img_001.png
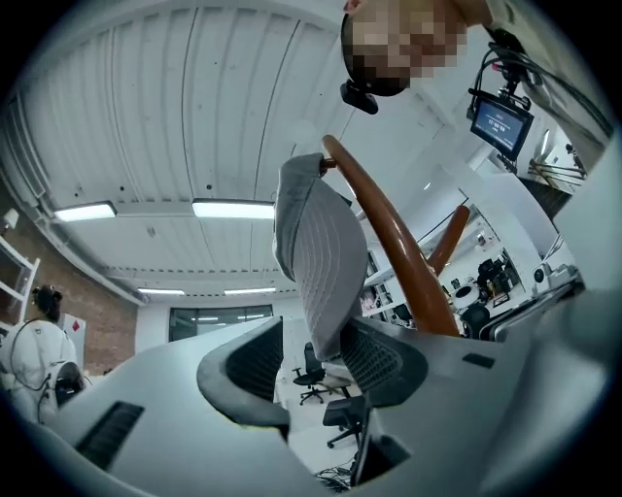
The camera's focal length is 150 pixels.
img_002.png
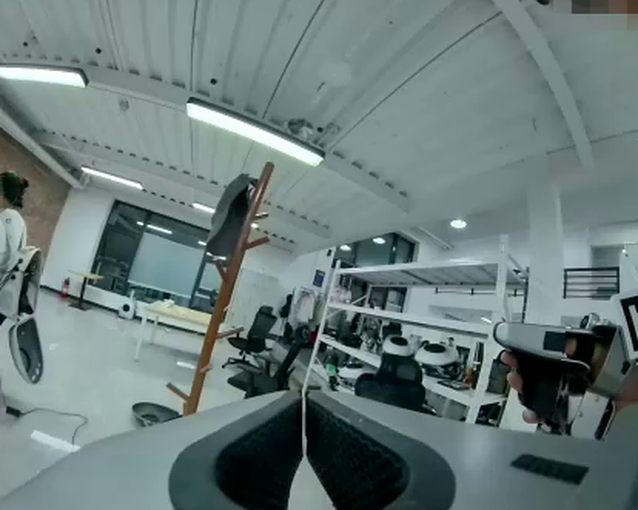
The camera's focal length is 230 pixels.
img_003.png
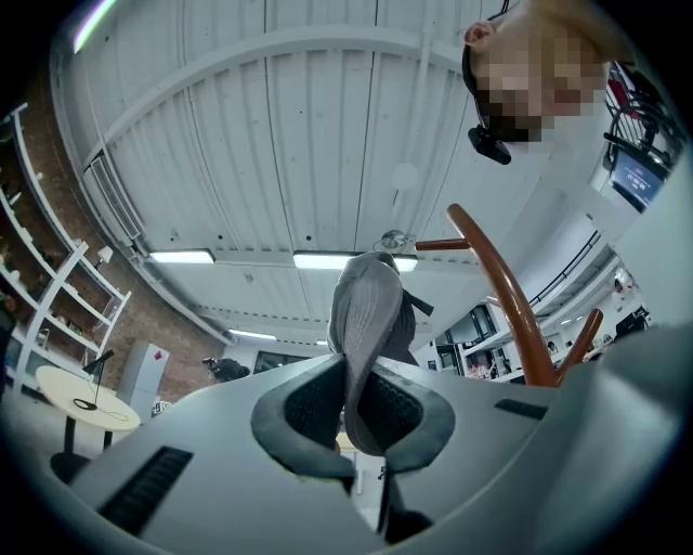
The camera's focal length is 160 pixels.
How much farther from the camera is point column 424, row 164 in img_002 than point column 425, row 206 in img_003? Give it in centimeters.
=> 76.7 cm
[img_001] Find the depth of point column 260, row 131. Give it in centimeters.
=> ~108.0 cm
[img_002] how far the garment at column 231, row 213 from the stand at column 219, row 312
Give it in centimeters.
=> ~31.0 cm
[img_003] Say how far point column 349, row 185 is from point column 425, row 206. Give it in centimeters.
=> ~75.0 cm
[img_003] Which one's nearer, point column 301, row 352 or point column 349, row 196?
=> Point column 349, row 196
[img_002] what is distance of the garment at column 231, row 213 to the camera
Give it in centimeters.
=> ~70.5 cm
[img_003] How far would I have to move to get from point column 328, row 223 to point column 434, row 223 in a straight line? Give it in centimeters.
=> ~111.8 cm
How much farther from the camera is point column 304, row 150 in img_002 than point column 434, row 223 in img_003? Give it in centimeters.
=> 30.3 cm
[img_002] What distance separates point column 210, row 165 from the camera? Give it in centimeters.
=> ~309.7 cm
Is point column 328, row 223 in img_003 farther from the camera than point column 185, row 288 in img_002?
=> No
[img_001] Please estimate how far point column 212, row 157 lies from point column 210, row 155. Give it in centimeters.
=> ~2.7 cm
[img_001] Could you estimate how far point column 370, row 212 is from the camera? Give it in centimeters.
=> ~15.4 cm
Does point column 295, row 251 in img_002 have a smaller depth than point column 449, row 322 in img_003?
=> No
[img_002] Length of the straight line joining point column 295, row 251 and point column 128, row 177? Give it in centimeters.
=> ~399.3 cm
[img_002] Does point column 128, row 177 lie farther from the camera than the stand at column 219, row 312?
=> Yes
